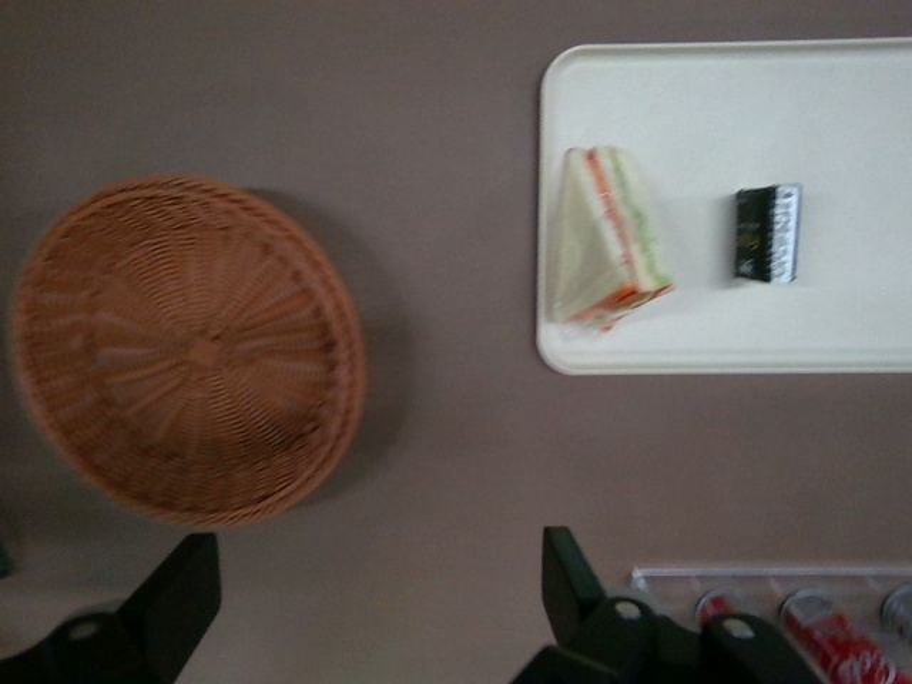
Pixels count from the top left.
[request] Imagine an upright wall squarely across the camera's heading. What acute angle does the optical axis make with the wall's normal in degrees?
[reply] 79 deg
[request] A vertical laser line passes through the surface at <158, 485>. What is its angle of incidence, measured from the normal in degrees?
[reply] 56 deg
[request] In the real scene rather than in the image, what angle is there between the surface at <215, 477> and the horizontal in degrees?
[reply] 45 deg
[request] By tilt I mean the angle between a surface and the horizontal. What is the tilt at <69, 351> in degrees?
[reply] 56 deg
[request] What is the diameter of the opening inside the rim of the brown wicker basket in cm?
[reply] 27.5 cm
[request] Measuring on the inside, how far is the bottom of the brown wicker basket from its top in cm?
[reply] 4.6 cm
